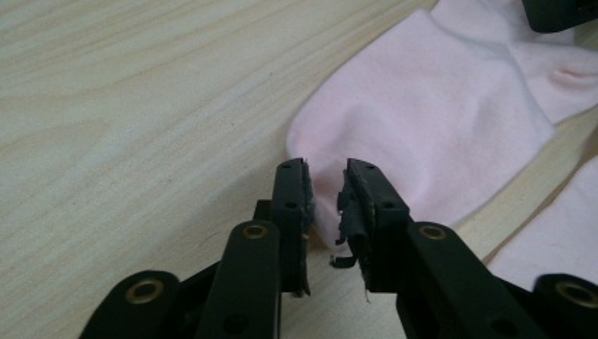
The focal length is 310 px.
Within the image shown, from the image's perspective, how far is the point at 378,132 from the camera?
4.69 inches

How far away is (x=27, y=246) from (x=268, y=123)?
0.093 meters

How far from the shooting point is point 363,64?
0.139m

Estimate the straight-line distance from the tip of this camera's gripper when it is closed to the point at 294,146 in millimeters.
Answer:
22

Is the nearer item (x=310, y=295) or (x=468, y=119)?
(x=310, y=295)

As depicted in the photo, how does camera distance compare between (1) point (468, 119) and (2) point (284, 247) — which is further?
(1) point (468, 119)

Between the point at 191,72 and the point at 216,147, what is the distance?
3.5 cm

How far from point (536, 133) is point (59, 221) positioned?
19.9 cm

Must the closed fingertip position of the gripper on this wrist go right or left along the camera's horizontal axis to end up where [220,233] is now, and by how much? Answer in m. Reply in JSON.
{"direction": "left", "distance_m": 0.038}

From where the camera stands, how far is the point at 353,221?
0.253 feet

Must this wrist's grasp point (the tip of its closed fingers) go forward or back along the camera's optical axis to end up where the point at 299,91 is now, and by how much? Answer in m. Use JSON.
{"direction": "forward", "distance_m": 0.019}

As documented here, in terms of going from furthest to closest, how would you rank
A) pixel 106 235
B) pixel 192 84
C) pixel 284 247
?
pixel 192 84 → pixel 106 235 → pixel 284 247

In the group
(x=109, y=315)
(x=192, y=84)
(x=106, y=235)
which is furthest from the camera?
(x=192, y=84)

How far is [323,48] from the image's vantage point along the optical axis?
0.461 ft

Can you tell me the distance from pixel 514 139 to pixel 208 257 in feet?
0.455

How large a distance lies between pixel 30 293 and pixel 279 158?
0.094 meters

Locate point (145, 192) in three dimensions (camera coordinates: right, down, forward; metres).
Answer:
(-0.056, 0.008, 0.112)

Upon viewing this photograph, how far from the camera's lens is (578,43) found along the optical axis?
0.168 metres

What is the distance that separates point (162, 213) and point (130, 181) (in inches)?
0.68

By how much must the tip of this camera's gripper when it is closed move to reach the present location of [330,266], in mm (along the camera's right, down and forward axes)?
(2, 29, 2)

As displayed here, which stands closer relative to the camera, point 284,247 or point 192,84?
point 284,247

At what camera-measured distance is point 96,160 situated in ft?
0.367

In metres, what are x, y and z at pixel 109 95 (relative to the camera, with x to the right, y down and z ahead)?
(-0.074, -0.029, 0.119)

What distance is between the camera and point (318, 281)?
113 mm

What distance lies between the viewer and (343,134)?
0.381ft

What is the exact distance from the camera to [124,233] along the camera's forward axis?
0.350 ft

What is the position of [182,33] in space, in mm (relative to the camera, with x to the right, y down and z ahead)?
(-50, -59, 131)
